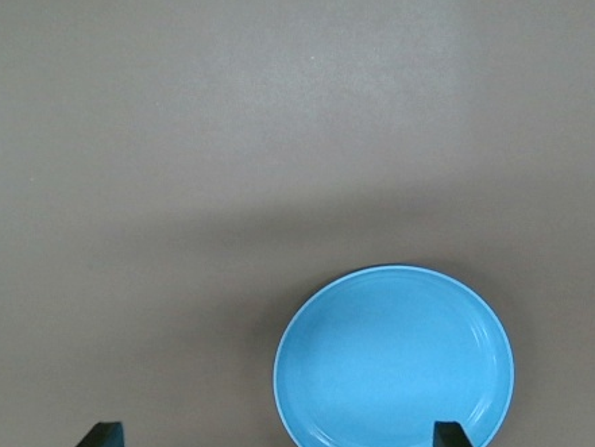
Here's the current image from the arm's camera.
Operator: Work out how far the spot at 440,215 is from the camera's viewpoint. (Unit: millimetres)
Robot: About 424 millimetres.
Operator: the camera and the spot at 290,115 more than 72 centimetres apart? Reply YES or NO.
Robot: NO.
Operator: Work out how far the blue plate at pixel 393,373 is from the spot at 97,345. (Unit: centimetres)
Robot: About 25.6 centimetres.
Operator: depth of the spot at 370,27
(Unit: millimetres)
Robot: About 404 millimetres.
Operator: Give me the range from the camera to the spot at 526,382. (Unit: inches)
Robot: About 17.5 inches.
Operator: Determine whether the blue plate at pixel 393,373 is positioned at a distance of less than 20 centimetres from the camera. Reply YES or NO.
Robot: NO.
